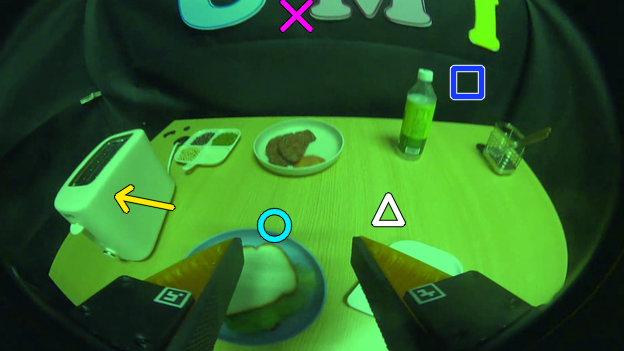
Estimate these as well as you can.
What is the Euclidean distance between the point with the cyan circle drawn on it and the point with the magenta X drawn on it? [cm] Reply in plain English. The segment joining the point with the cyan circle drawn on it and the point with the magenta X drawn on it has a length of 59.1 centimetres.
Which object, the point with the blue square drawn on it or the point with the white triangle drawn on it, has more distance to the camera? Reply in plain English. Of the two, the point with the blue square drawn on it and the point with the white triangle drawn on it, the farther is the point with the blue square drawn on it.
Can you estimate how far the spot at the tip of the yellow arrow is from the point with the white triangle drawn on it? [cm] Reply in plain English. The straight-line distance between the point with the white triangle drawn on it and the spot at the tip of the yellow arrow is 41.2 centimetres.
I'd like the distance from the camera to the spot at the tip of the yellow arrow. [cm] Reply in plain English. In camera coordinates, the spot at the tip of the yellow arrow has a depth of 21.8 centimetres.
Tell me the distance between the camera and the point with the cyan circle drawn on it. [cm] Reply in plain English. From where the picture was taken, the point with the cyan circle drawn on it is about 33.3 centimetres away.
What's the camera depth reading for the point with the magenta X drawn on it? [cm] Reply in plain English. From the viewpoint of this photo, the point with the magenta X drawn on it is 44.7 centimetres away.
